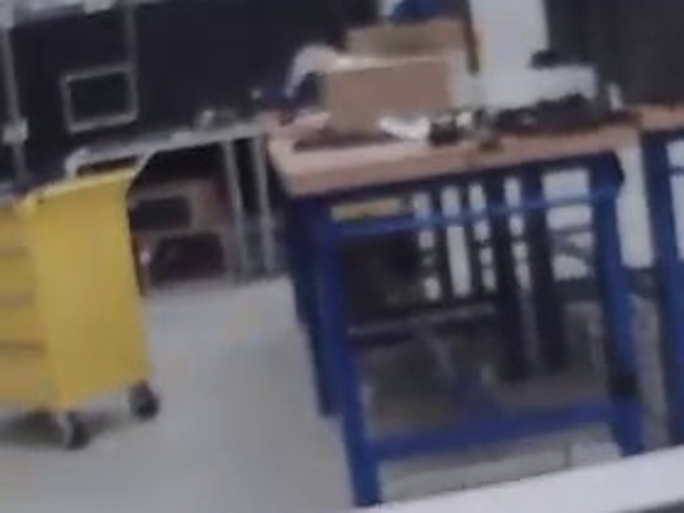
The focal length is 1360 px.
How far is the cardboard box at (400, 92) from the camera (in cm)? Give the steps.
Real size ≈ 36.2 cm
Edge pixels: (325, 95), (452, 90)
Apparent size = sqrt((452 - 325)^2 + (95 - 90)^2) = 127 px
Distance = focal length * real size / apparent size = 1360 * 36.2 / 127 = 387.7 cm
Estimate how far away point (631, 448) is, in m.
3.45
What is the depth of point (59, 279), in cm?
451.8
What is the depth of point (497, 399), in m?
4.26
